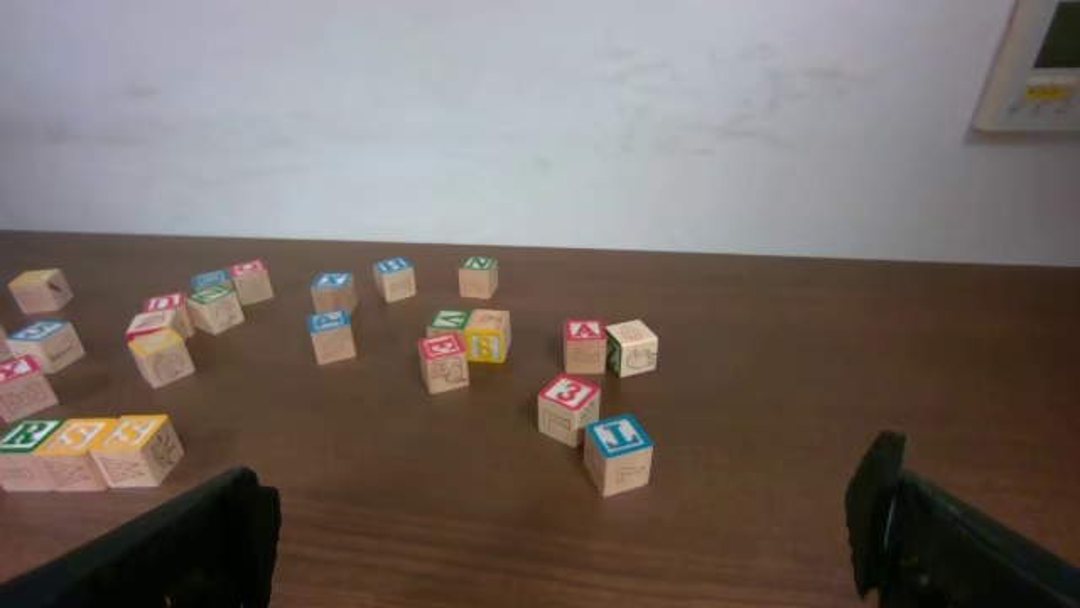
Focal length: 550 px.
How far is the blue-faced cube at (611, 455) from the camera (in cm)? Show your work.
Actual size ≈ 4.3 cm
Edges: (584, 464), (652, 444)
Apparent size = √((652 - 584)² + (464 - 444)²) = 71 px
Distance = focal length × actual size / apparent size = 550 × 4.3 / 71 = 33.3 cm
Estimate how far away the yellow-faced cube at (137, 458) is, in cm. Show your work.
Actual size ≈ 4.2 cm
Edges: (137, 416), (137, 487)
Apparent size = 487 - 416 = 71 px
Distance = focal length × actual size / apparent size = 550 × 4.2 / 71 = 32.5 cm
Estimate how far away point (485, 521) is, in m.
0.303
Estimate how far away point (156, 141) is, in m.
0.630
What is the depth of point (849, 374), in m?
0.419
